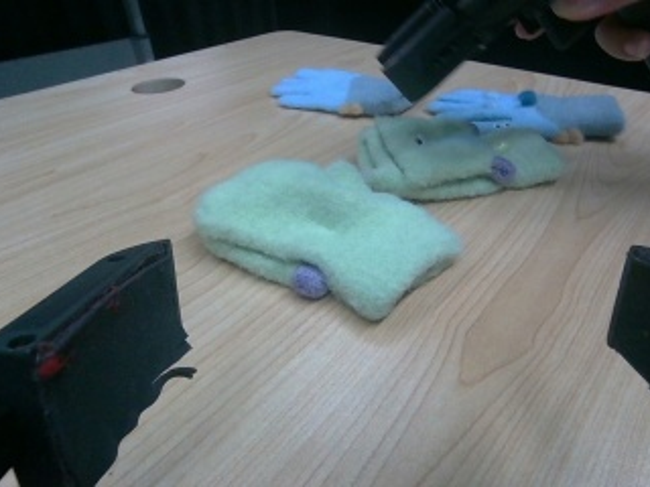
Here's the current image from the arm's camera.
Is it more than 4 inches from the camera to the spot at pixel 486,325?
yes
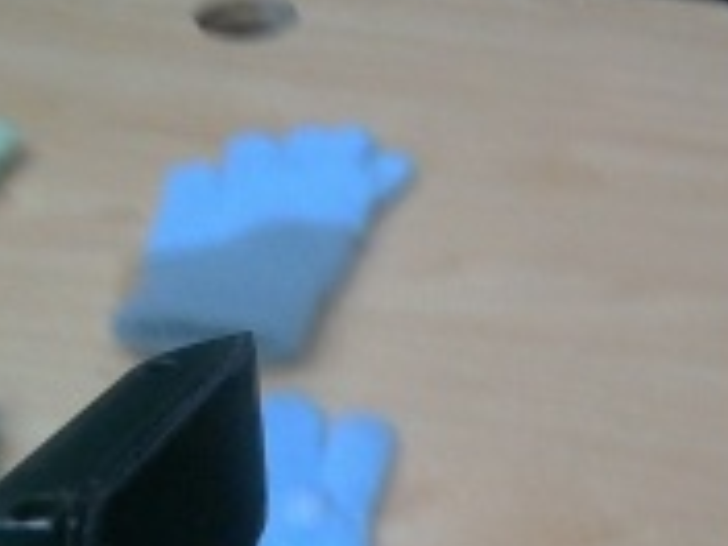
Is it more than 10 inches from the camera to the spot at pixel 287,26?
yes
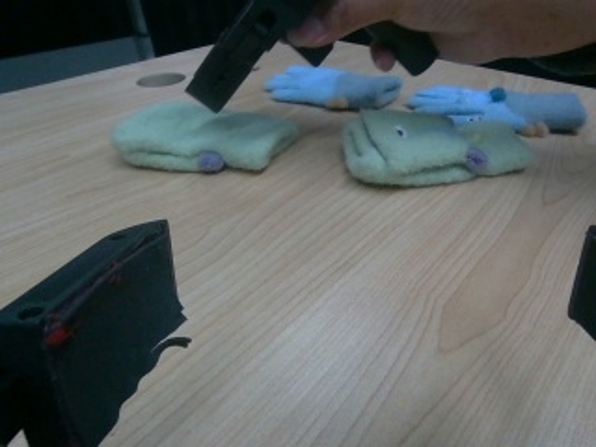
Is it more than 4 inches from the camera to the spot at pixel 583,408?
yes
